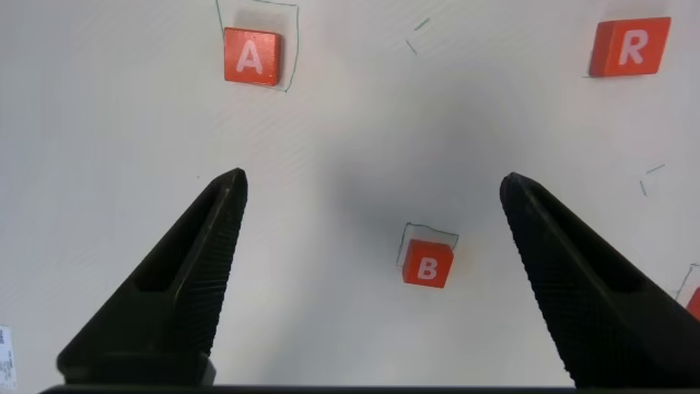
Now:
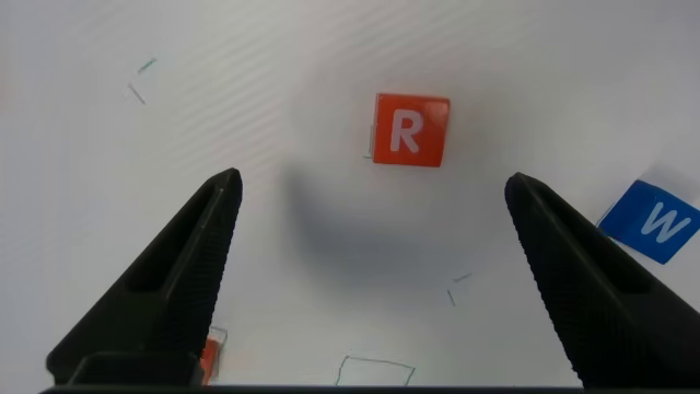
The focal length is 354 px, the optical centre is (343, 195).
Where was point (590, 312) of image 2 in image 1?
on the gripper
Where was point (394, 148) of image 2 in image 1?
[623, 62]
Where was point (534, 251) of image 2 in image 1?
on the gripper
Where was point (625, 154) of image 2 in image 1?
out of view
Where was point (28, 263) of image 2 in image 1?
[312, 193]
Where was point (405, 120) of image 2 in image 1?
[635, 38]
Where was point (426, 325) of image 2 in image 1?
[619, 214]
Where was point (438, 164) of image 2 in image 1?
[656, 71]
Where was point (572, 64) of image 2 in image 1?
out of view
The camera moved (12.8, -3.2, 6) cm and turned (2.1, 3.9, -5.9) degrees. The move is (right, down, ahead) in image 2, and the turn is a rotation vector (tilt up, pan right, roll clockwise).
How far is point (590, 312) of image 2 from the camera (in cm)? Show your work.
Match in image 1: it moves with the camera, so can't triangulate
Depth by eye: about 8.0 cm
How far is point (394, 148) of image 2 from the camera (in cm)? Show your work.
Match in image 1: (623, 62)
Lens distortion: small
With the camera's turn undone = (623, 62) rotated by (-2.1, -3.9, 5.9) degrees = (594, 109)
Shift in x = 594 - 394 = 200 px
Pixels from centre = 594 - 343 = 251 px
Depth = (focal length * move right - pixels from centre * move ahead) / shift = (354 * 12.8 - 251 * 6) / 200 = (4531.2 - 1506) / 200 = 3025.2 / 200 = 15.1 cm
